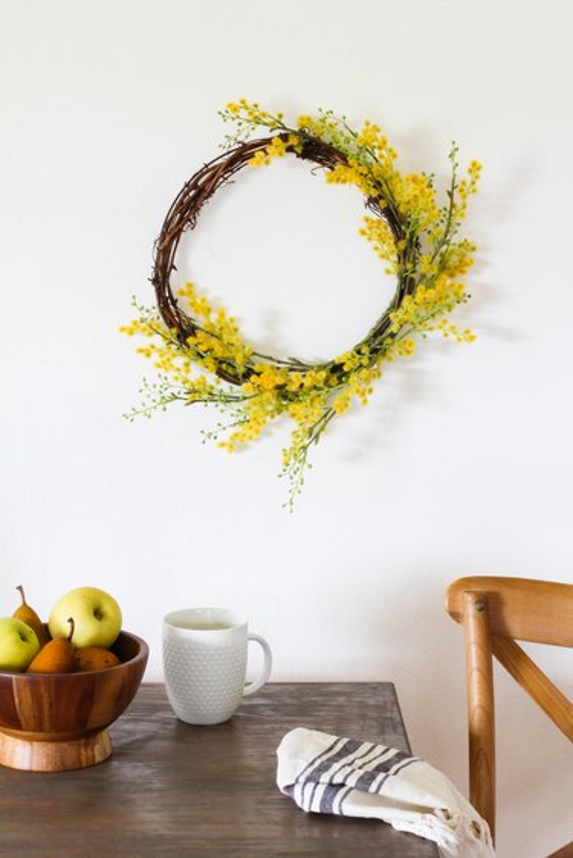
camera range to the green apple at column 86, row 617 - 1506mm.
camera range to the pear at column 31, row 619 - 1521mm.
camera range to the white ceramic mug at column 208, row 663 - 1571mm.
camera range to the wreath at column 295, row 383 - 1724mm.
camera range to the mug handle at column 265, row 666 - 1632mm.
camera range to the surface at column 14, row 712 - 1434mm.
